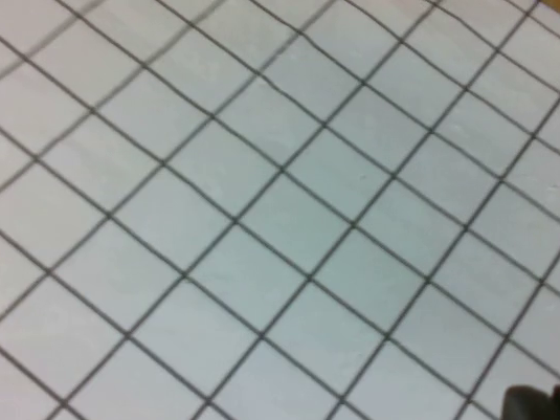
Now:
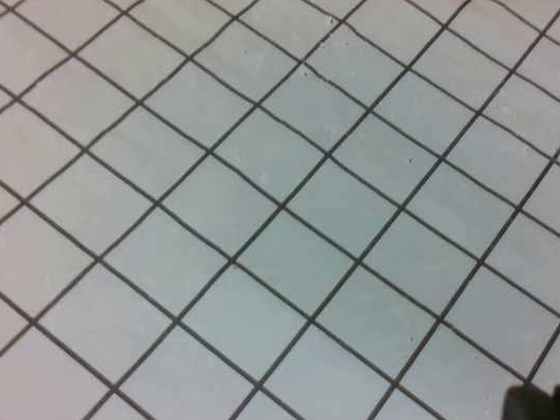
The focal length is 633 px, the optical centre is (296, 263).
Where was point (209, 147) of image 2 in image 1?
[163, 159]
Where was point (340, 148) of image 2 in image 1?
[294, 163]
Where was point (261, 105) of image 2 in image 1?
[216, 116]
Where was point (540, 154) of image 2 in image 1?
[489, 173]
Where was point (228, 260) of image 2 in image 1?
[181, 274]
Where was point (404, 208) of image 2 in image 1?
[356, 225]
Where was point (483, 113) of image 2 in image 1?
[435, 131]
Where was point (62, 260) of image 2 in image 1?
[12, 272]
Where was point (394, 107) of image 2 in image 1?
[348, 122]
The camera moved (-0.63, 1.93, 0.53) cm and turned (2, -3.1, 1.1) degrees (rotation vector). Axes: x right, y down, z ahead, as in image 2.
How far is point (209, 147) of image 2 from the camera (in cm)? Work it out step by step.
Same point in image 1: (163, 159)
Lens distortion: small
With the camera's turn undone = (163, 159) rotated by (-2, 3.1, -1.1) degrees = (197, 185)
Shift in y = 185 − 147 = 38 px
Pixels from centre = 185 − 263 = -78 px
Depth = (focal length × move down − pixels from centre × move ahead) ÷ shift = (633 × 1.93 − (-78) × 0.53) ÷ 38 = (1221.69 − (-41.34)) ÷ 38 = 1263.03 ÷ 38 = 33.2 cm
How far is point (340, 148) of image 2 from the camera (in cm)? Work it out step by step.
Same point in image 1: (294, 163)
Lens distortion: small
With the camera's turn undone = (294, 163) rotated by (-2, 3.1, -1.1) degrees = (327, 185)
Shift in y = 185 − 148 = 37 px
Pixels from centre = 185 − 263 = -78 px
Depth = (focal length × move down − pixels from centre × move ahead) ÷ shift = (633 × 1.93 − (-78) × 0.53) ÷ 37 = (1221.69 − (-41.34)) ÷ 37 = 1263.03 ÷ 37 = 34.1 cm
